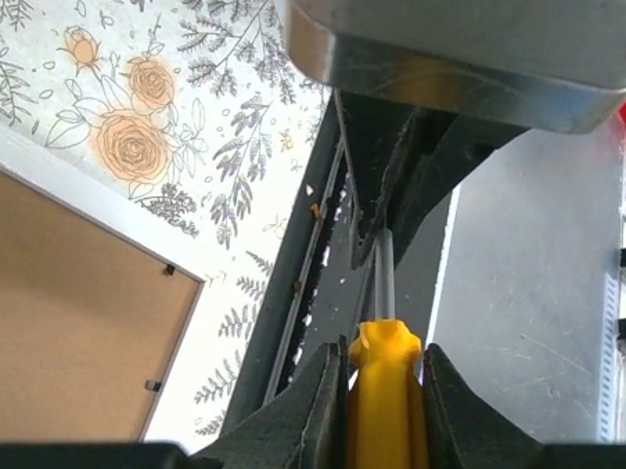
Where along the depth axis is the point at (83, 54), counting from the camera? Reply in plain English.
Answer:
The point at (83, 54) is at a depth of 13.2 inches.
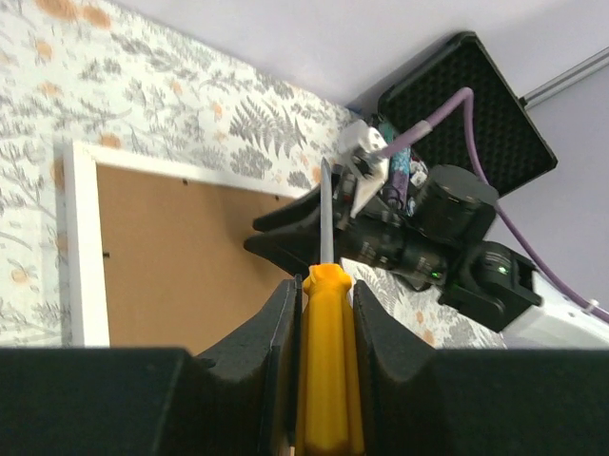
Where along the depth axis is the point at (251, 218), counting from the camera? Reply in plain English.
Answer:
The point at (251, 218) is at a depth of 19.2 inches.
